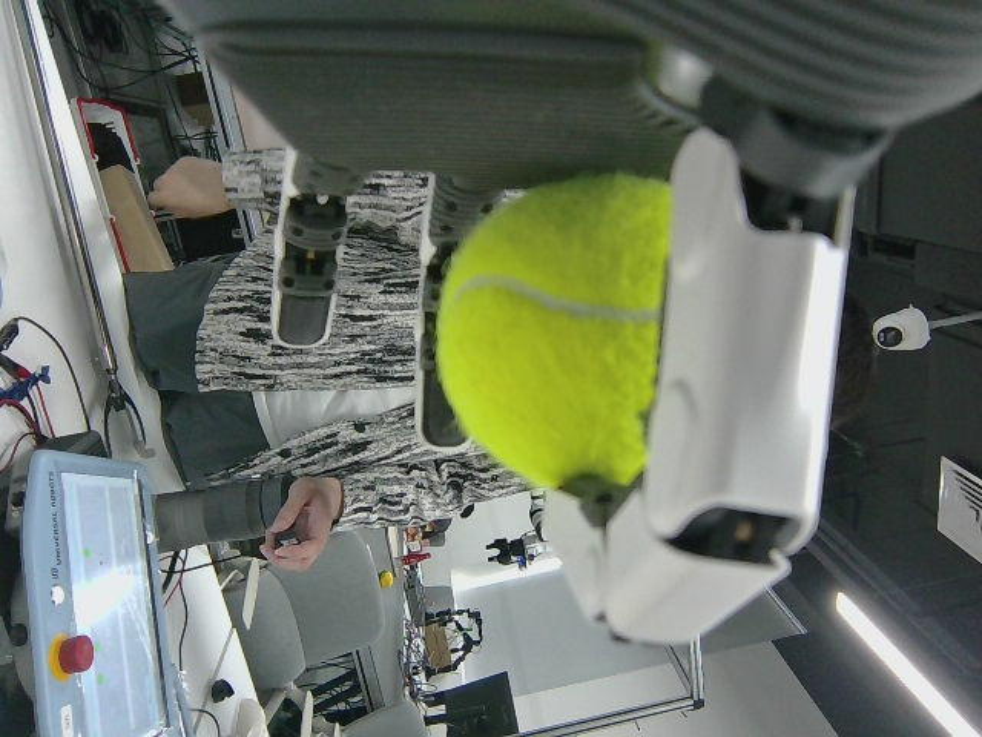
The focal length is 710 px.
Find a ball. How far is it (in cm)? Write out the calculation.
Pixel: (556, 326)
Endpoints: (534, 485), (563, 181)
Apparent span = √((563 − 534)² + (485 − 181)²) = 305 px
Physical span ≈ 4.4 cm
Distance = focal length × physical span ÷ apparent span = 710 × 4.4 ÷ 305 = 10.2 cm
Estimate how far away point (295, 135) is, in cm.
9.2
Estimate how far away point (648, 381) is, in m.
0.10
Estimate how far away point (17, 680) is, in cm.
69.7
